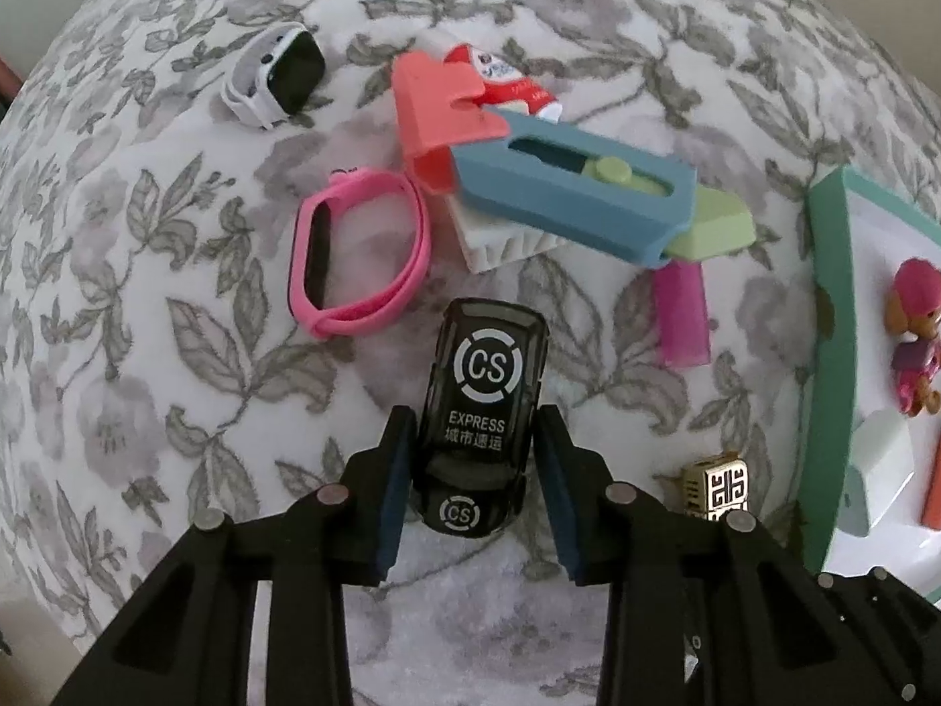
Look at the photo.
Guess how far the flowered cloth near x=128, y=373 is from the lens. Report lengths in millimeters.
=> roughly 144 mm
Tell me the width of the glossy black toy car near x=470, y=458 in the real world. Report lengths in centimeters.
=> roughly 2.8 cm
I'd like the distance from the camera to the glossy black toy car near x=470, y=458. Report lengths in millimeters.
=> roughly 102 mm
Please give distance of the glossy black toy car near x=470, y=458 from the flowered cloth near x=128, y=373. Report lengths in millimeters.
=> roughly 168 mm
